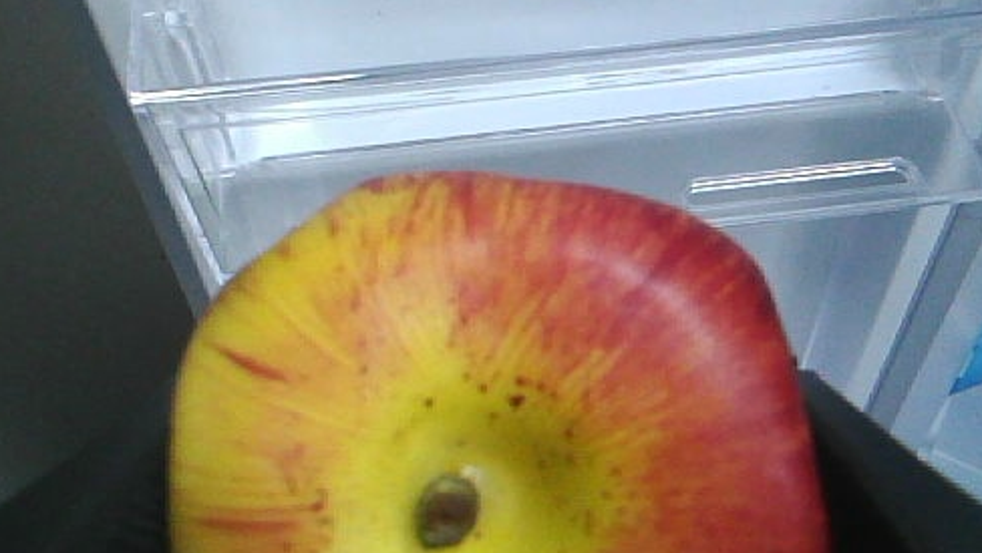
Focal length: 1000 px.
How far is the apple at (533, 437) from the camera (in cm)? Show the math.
Physical size: about 5.9 cm
Endpoints: (174, 437), (809, 437)
Size in the image = 809 - 174 = 635 px
Distance = focal length * physical size / size in the image = 1000 * 5.9 / 635 = 9.3 cm
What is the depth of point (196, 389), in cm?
9.3
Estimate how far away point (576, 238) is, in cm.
9.5
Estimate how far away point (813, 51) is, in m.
0.29
